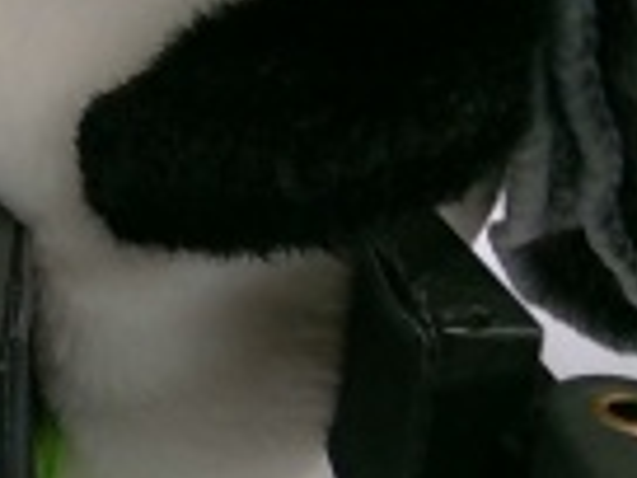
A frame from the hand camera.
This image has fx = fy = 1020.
**What's the camera's distance to the point at (362, 330)? Reply in plain English.**
The depth of the point at (362, 330) is 0.092 m.

**Depth to the point at (203, 7), please. Reply in plain English.**
By my estimate, the point at (203, 7) is 0.096 m from the camera.

**What distance is the point at (344, 67) from the camera at? Reply in plain English.**
In camera coordinates, the point at (344, 67) has a depth of 0.095 m.

**What's the camera depth reading for the point at (461, 58)? Reply in plain English.**
The depth at the point at (461, 58) is 0.096 m.

**So how far away from us is the point at (241, 161) in this picture? Reply in plain English.**
The estimated depth of the point at (241, 161) from the camera is 0.093 m.

